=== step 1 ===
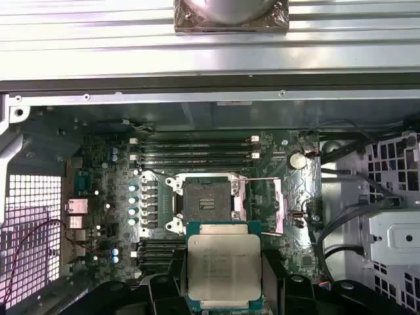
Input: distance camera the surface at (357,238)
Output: About 33.1 cm from the camera.
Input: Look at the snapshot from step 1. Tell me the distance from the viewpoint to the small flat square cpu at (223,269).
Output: It's about 15.2 cm away.
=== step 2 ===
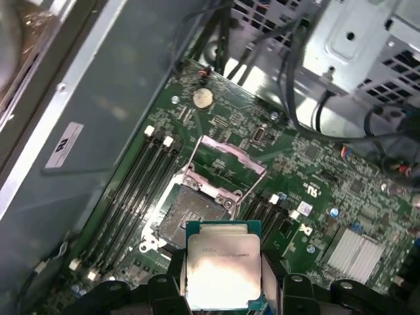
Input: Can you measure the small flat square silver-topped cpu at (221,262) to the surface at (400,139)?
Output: ~22.5 cm
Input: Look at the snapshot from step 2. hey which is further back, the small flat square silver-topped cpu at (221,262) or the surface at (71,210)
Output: the surface at (71,210)
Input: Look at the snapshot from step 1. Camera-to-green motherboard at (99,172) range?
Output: Estimated at 33.0 cm.
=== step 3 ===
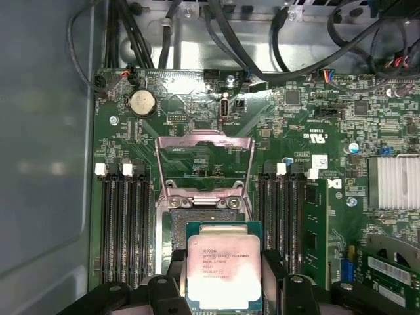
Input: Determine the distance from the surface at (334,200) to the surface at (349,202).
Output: Straight line: 1.2 cm.
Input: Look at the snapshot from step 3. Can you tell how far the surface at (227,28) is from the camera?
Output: The camera is 15.9 cm from the surface at (227,28).
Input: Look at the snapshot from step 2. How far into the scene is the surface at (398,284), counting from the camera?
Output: It's about 26.3 cm away.
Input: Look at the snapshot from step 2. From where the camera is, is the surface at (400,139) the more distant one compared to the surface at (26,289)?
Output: Yes
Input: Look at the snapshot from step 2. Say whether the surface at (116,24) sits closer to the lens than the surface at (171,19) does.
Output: Yes
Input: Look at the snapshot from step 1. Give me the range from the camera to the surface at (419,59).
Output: It's roughly 34.6 cm from the lens.
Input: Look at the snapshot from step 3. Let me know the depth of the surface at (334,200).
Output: It's roughly 21.2 cm from the lens.
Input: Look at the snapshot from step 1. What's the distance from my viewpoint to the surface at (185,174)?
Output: 32.6 cm or so.
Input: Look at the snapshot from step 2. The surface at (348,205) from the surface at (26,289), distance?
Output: Just about 30.1 cm.
